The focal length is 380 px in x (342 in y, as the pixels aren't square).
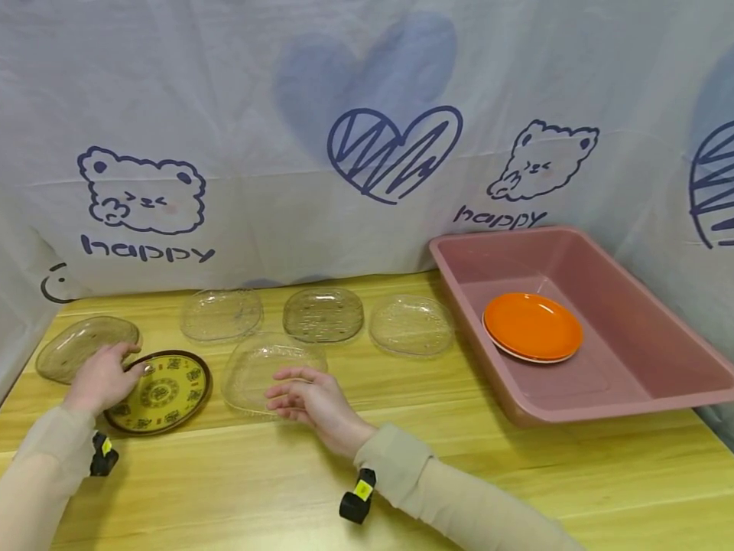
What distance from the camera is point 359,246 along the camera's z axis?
0.689 metres

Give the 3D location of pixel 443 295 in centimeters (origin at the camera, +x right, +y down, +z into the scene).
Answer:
(14.4, 4.3, 75.0)

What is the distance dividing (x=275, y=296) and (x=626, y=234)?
0.639m

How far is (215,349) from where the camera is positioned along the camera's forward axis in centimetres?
62.0

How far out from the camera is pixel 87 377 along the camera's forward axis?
1.476 feet

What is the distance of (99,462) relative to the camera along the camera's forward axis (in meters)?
0.419

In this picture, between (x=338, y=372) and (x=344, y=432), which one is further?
(x=338, y=372)

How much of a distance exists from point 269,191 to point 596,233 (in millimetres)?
613

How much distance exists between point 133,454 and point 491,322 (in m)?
0.578

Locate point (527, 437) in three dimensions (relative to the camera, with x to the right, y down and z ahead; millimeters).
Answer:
(219, 247, 548)

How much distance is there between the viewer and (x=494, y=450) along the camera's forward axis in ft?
1.744

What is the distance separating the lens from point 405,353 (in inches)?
25.34

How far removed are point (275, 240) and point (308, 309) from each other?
0.517 feet

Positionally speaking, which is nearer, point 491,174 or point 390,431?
point 390,431

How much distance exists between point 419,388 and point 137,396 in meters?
0.427

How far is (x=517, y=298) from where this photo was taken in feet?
2.247

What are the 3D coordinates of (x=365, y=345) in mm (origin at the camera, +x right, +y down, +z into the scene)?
(-5, 131, 653)

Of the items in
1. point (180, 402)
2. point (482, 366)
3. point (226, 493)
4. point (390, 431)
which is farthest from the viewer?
point (482, 366)

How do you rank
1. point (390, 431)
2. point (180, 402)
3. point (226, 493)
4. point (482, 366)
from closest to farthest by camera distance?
point (390, 431)
point (226, 493)
point (180, 402)
point (482, 366)

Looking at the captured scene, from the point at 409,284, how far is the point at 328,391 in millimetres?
376

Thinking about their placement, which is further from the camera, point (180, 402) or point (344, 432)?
point (180, 402)

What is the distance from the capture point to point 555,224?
2.637ft

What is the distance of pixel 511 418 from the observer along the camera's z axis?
57.0cm
